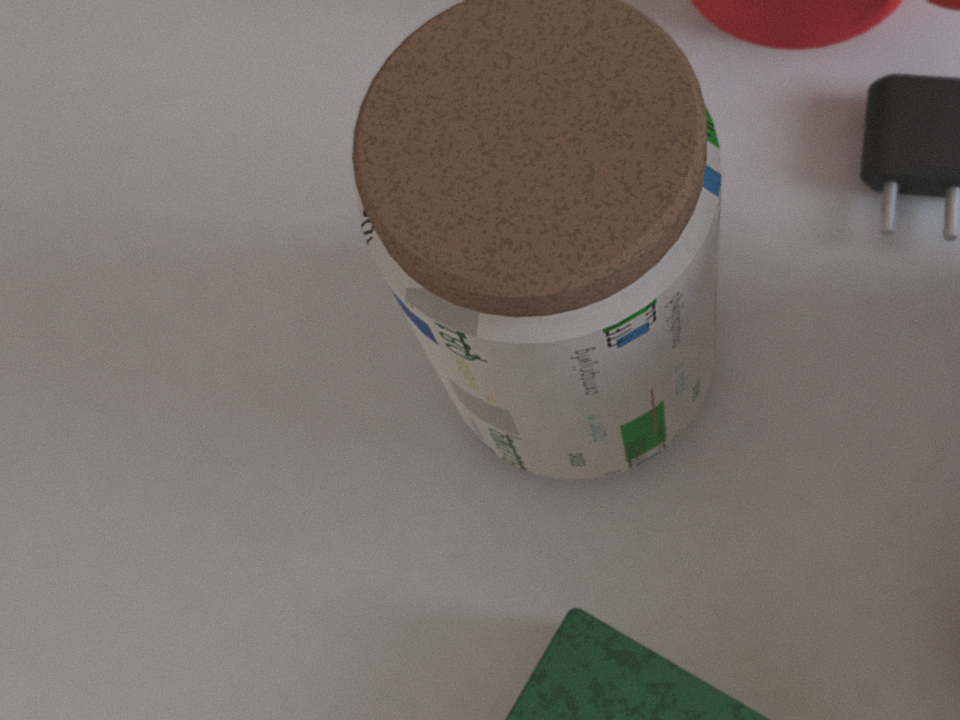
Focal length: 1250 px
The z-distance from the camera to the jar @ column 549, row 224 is 26 cm.
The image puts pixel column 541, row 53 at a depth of 28 cm.
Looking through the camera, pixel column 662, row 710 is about 33 cm away.
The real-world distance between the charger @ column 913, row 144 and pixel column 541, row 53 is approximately 17 cm.
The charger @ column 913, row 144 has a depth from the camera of 39 cm.
